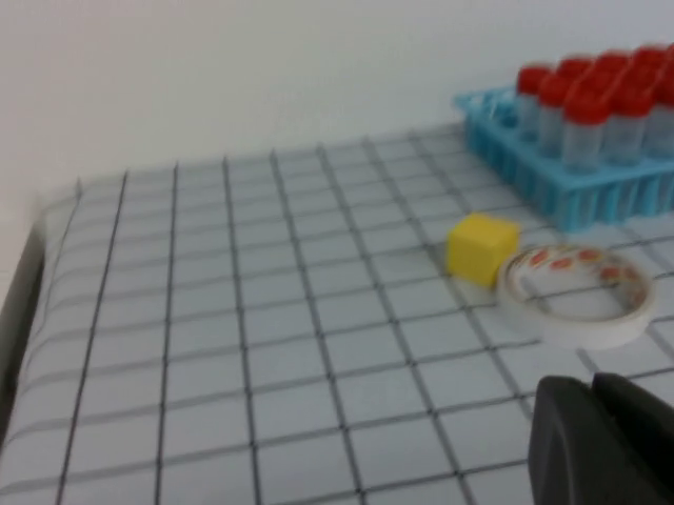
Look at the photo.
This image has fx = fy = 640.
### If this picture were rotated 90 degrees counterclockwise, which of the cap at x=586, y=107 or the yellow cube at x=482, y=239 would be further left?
the cap

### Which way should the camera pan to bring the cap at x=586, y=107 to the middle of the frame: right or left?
right

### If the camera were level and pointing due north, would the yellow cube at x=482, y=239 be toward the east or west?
east

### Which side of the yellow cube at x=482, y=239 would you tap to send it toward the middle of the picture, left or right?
right

